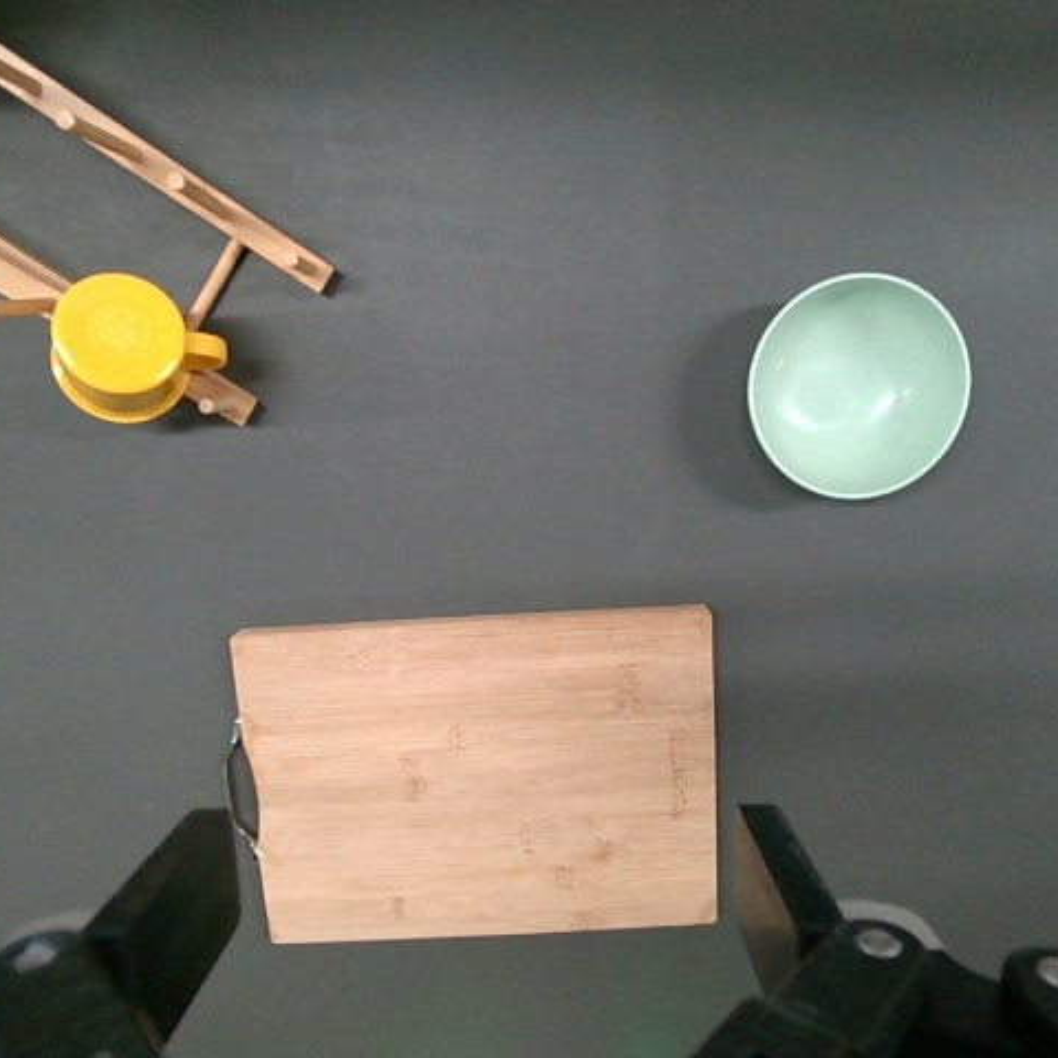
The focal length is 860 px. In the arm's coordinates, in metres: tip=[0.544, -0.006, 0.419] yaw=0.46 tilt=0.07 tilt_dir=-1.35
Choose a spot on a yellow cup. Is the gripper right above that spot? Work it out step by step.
Yellow cup: at (126, 353)
Spot straight below the gripper: (537, 534)
Error right in the image ≈ -0.218 m
Error up in the image ≈ 0.118 m
Image right, in the arm's axes = (cos(yaw), sin(yaw)) = (cos(0.46), sin(0.46)) = (0.896, 0.444)
Image up, in the arm's axes = (-sin(yaw), cos(yaw)) = (-0.444, 0.896)
Move = error right × image right + error up × image up = -0.218 × (0.896, 0.444) + 0.118 × (-0.444, 0.896) = (-0.248, 0.009) m
Goal = tip + move = (0.544, -0.006) + (-0.248, 0.009) = (0.296, 0.003) m
Length of the move = √((-0.248)² + 0.009²) = 0.248 m
Lined up (within 0.02 m)? 0.248 ≥ 0.02, so no
